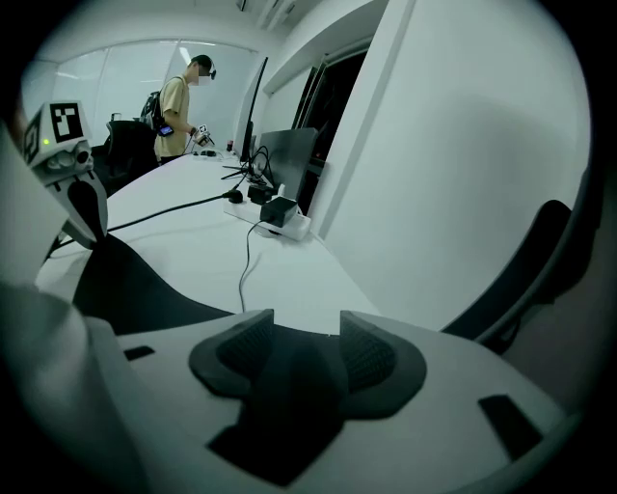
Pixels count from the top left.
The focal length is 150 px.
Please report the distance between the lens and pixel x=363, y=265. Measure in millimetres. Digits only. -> 350
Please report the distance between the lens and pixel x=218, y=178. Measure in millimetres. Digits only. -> 552
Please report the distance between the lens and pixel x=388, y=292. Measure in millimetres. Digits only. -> 291
